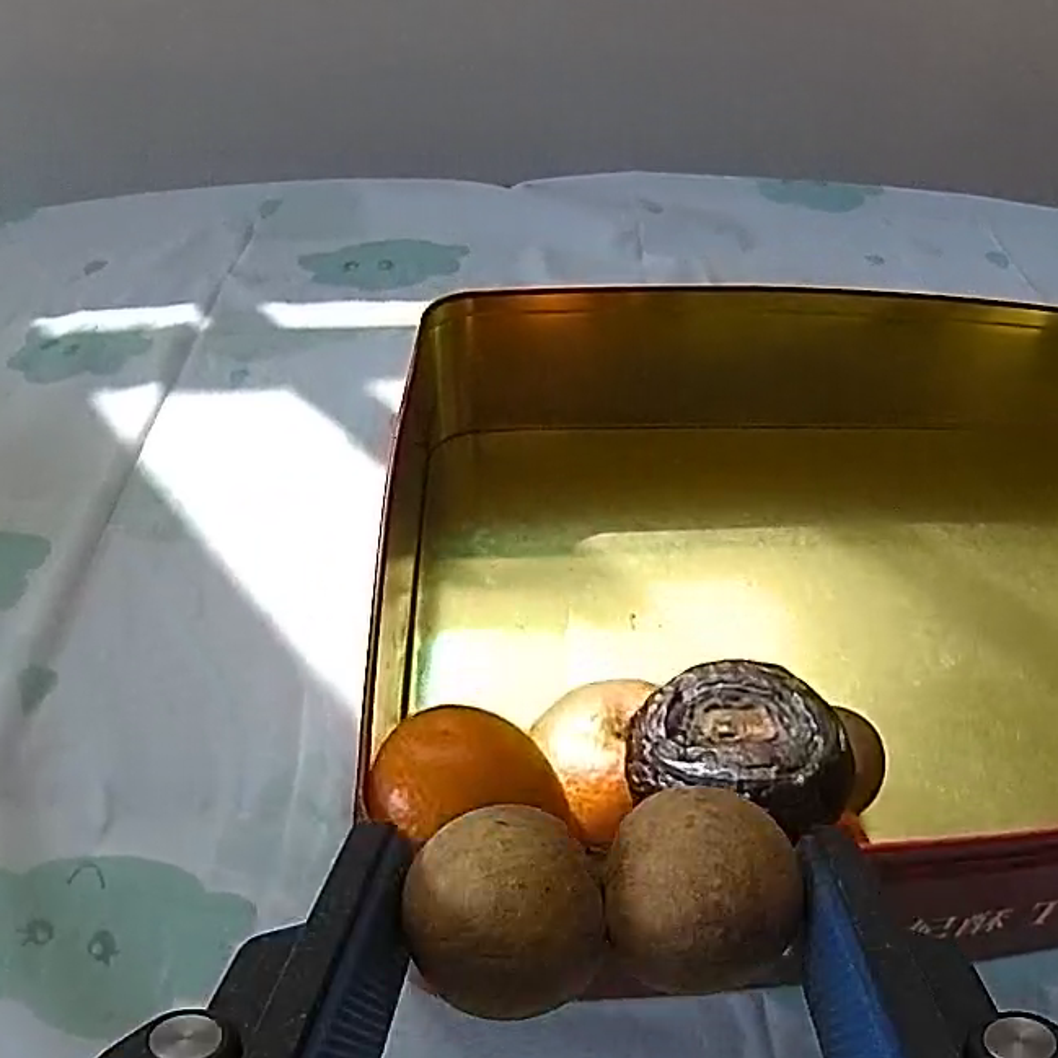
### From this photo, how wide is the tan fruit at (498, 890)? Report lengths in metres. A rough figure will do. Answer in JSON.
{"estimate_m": 0.02}

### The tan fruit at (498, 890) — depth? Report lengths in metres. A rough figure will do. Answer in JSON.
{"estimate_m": 0.10}

